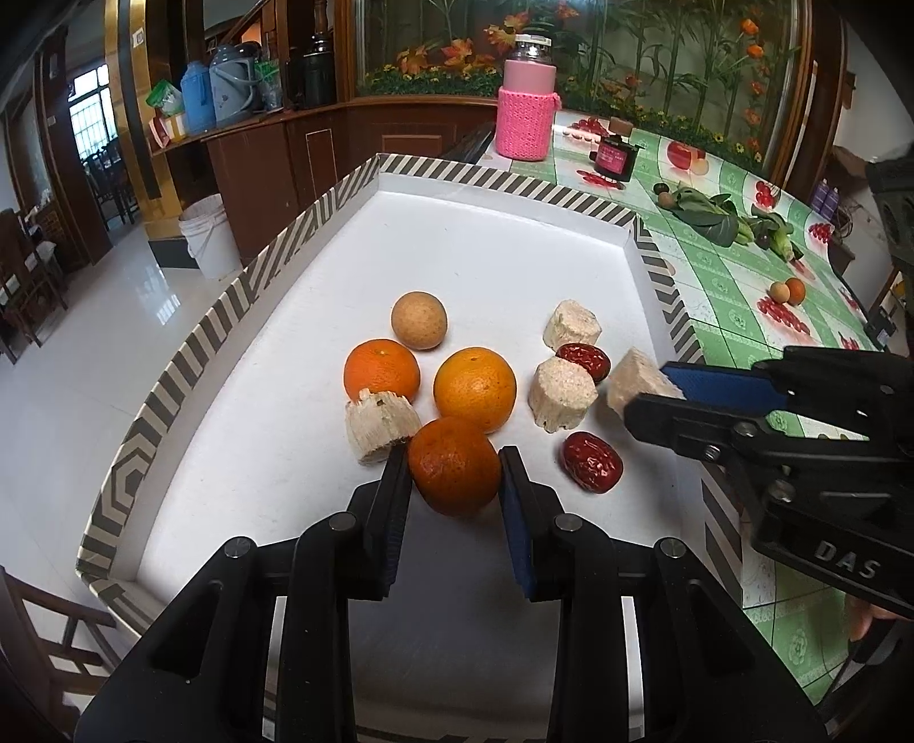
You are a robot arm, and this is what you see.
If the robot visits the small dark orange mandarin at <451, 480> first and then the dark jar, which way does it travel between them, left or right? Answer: right
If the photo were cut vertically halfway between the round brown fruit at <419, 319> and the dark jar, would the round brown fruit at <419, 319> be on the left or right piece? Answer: left
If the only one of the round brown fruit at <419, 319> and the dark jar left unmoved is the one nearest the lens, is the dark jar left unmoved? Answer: no
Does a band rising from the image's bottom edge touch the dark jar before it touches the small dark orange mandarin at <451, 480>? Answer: no
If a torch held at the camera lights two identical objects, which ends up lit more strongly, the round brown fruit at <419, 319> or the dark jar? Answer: the round brown fruit
